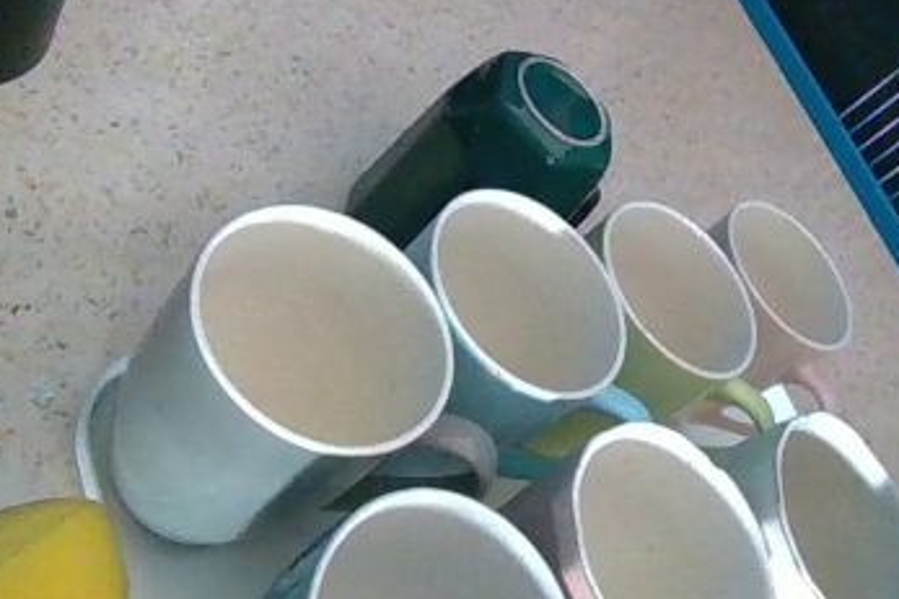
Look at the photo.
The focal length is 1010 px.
Quick check: fingertips to the pink mug at (651, 543), along the approach axis, how far? Tell me briefly. Answer: About 7.2 inches along the axis.
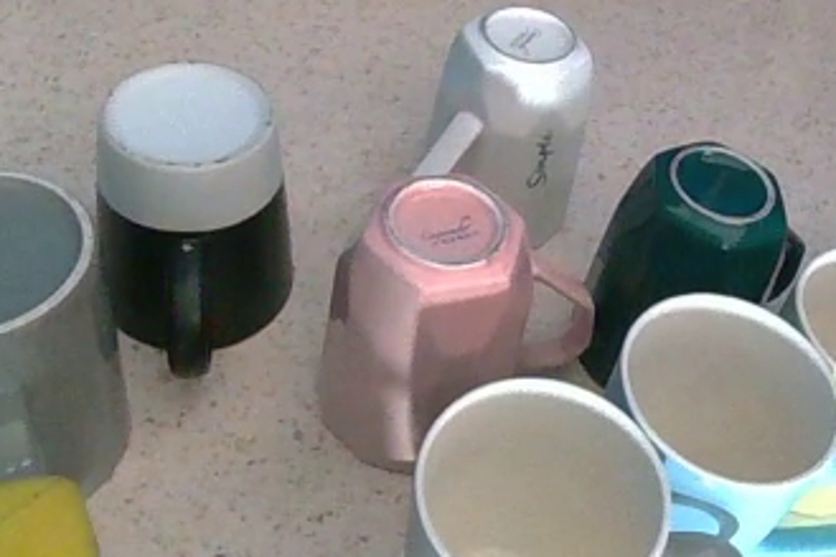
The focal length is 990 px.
Quick check: fingertips to the pink mug at (440, 275), along the approach axis, how far? Tell me briefly. Answer: About 9.1 inches along the axis.
